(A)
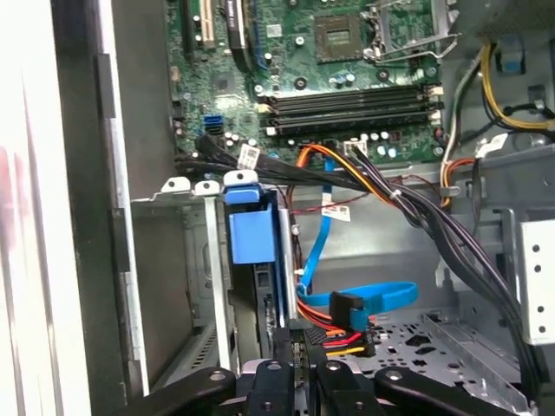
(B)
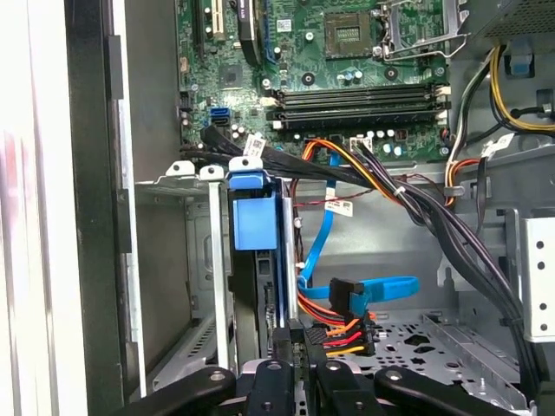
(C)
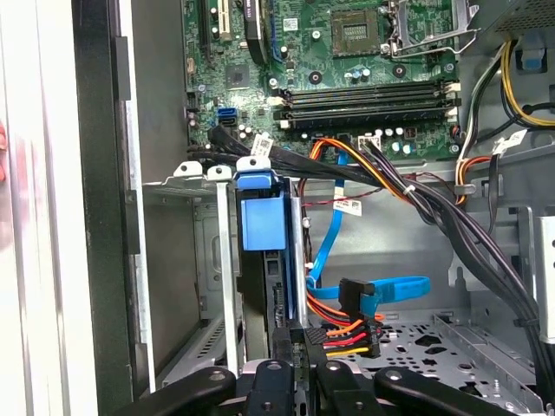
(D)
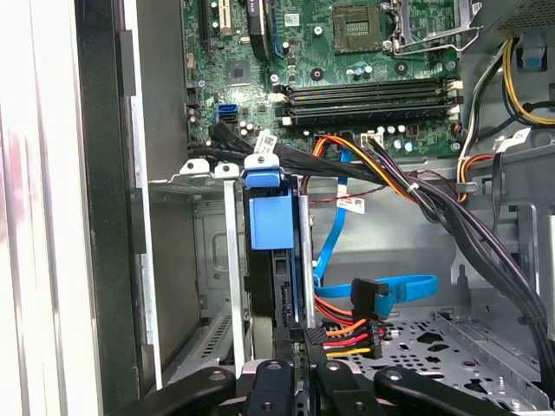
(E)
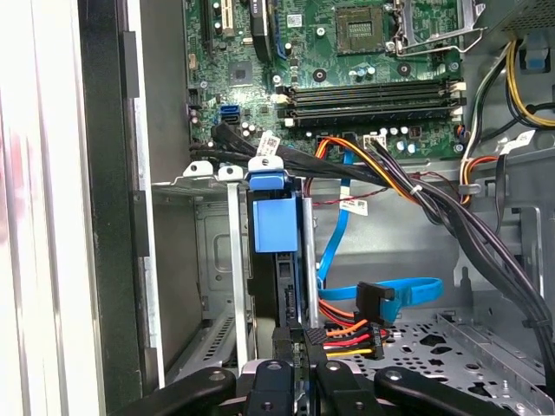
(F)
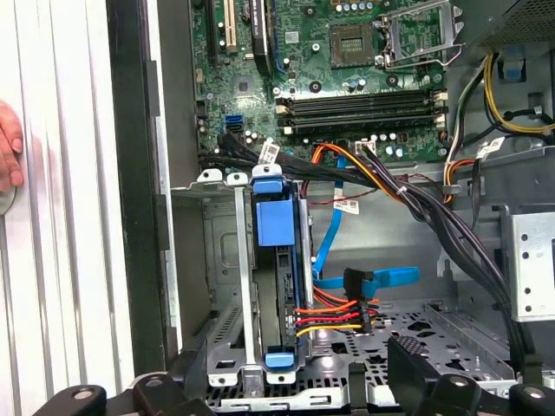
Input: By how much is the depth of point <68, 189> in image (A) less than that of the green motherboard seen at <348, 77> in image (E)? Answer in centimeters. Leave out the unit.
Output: 14.3
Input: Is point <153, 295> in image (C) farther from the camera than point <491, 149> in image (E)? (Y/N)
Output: N
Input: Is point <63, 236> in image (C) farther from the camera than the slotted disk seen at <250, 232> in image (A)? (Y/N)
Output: Y
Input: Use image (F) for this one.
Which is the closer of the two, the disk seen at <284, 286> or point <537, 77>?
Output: disk seen at <284, 286>
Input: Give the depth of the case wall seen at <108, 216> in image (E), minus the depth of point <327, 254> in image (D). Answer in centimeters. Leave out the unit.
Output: -10.1
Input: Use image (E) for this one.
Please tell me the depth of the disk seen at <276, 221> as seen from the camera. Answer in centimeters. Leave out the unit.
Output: 17.1
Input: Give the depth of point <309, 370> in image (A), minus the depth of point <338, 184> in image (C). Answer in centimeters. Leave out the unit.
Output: -14.7
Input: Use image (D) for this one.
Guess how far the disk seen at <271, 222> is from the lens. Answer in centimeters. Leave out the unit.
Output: 17.2
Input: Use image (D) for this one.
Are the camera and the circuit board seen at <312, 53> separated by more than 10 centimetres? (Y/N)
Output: Y
